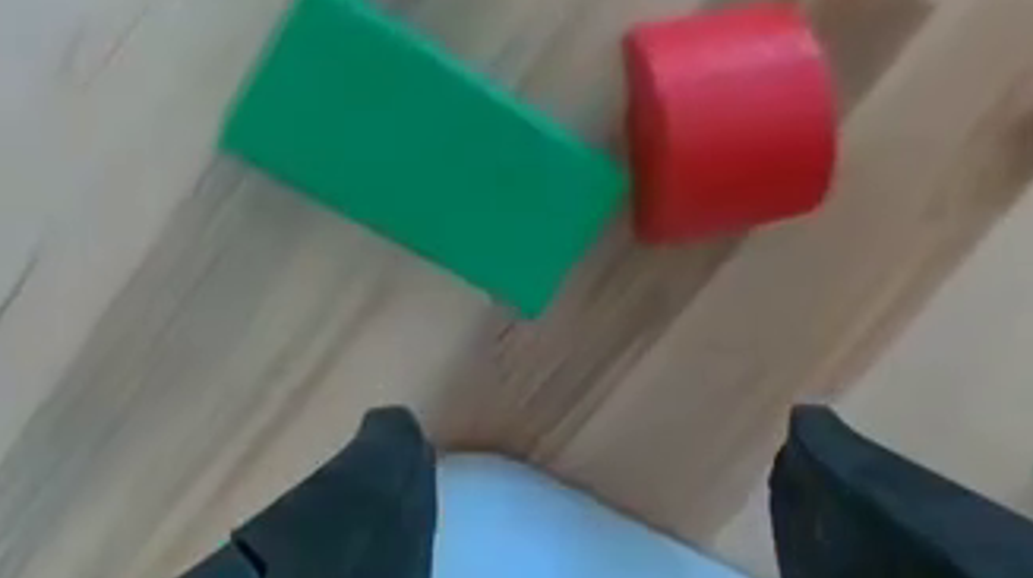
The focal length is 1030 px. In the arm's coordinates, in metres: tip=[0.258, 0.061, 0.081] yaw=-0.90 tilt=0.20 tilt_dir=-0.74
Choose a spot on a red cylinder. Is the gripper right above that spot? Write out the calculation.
Red cylinder: pixel (728, 118)
Where the gripper would land: (491, 283)
Gap right in the image: about 0.037 m
Gap up in the image: about 0.027 m
Image right, in the arm's axes = (cos(yaw), sin(yaw)) = (cos(-0.90), sin(-0.90)) = (0.622, -0.783)
Image up, in the arm's axes = (-sin(yaw), cos(yaw)) = (0.783, 0.622)
Move = gap right * image right + gap up * image up = 0.037 * (0.622, -0.783) + 0.027 * (0.783, 0.622) = (0.044, -0.012) m
New position = tip + move = (0.258, 0.061) + (0.044, -0.012) = (0.302, 0.049) m
Length of the move = sqrt(0.044^2 + (-0.012)^2) = 0.046 m
Lined up (within 0.02 m)? 0.046 >= 0.02, so no
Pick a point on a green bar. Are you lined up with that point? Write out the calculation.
Green bar: pixel (424, 143)
Where the gripper would land: (491, 283)
Gap right in the image: about -0.010 m
Gap up in the image: about 0.024 m
Image right, in the arm's axes = (cos(yaw), sin(yaw)) = (cos(-0.90), sin(-0.90)) = (0.622, -0.783)
Image up, in the arm's axes = (-sin(yaw), cos(yaw)) = (0.783, 0.622)
Move = gap right * image right + gap up * image up = -0.010 * (0.622, -0.783) + 0.024 * (0.783, 0.622) = (0.013, 0.023) m
New position = tip + move = (0.258, 0.061) + (0.013, 0.023) = (0.271, 0.084) m
Length of the move = sqrt(0.013^2 + 0.023^2) = 0.026 m
Lined up (within 0.02 m)? 0.026 >= 0.02, so no
